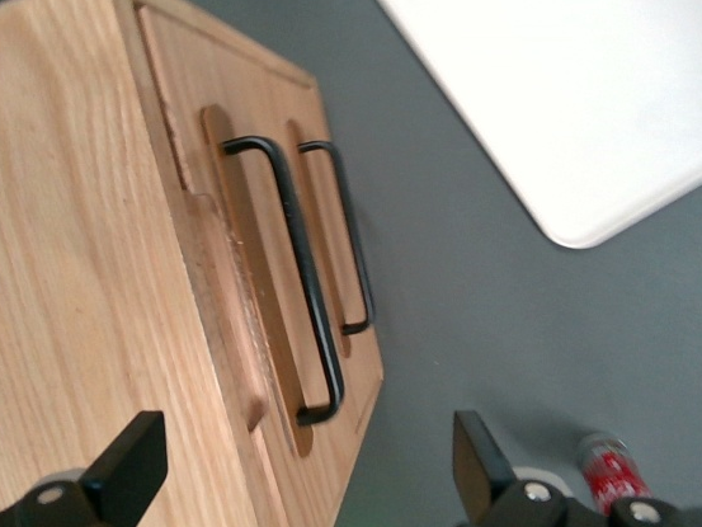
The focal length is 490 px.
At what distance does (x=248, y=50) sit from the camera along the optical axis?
34.0 cm

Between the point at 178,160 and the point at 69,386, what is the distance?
128 mm

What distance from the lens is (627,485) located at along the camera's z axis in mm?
475

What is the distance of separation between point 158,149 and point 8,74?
82 mm

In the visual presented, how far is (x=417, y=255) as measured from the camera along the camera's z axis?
54.4cm

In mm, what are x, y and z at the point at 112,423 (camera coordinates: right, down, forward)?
(-118, 79, 238)

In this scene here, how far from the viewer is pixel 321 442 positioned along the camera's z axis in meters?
0.325

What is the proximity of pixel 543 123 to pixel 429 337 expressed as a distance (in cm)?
25.5

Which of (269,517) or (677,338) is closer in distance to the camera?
(269,517)

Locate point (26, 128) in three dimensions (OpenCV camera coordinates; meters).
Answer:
(-0.150, -0.062, 0.217)

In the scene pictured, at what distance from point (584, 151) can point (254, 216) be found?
362 millimetres

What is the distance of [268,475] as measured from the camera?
0.243m

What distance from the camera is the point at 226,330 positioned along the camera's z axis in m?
0.233

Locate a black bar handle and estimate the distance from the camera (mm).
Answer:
[309,272], 261 mm

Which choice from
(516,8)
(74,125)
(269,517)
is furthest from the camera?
(516,8)

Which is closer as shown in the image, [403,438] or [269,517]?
[269,517]

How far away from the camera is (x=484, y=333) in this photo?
0.546 metres

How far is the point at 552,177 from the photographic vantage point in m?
0.495
